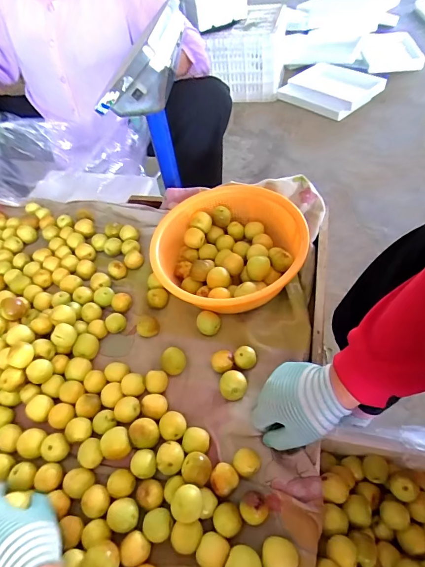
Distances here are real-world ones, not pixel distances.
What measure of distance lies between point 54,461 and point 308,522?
0.338 metres

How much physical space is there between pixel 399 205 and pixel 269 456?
1.122 metres

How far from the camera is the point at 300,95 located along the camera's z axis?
5.382 ft

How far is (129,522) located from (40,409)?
0.685ft

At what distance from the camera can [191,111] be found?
85.1 centimetres

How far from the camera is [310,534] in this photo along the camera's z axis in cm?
42.7

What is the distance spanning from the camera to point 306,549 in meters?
0.418

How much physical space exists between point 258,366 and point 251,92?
1642 mm

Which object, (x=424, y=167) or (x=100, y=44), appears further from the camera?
(x=424, y=167)

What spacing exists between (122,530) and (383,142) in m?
1.597

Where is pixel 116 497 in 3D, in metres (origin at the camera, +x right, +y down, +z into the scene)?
(-0.124, 0.275, 0.462)

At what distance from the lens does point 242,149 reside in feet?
5.003

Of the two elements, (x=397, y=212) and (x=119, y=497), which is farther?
(x=397, y=212)

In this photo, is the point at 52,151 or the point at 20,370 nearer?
the point at 20,370

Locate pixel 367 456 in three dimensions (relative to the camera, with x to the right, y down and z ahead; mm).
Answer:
(231, 258, 536)

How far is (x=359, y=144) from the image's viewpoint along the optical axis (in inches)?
58.89

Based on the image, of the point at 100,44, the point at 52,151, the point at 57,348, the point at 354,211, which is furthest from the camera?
the point at 354,211

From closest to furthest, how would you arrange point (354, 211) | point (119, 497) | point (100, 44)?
point (119, 497) → point (100, 44) → point (354, 211)

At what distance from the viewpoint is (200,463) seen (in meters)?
0.456

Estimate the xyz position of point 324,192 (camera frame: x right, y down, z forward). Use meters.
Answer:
(0.397, -0.324, 1.272)

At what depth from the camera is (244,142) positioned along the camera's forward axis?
155.1 cm

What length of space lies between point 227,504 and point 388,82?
1.916 m

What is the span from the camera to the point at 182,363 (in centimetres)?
56.1
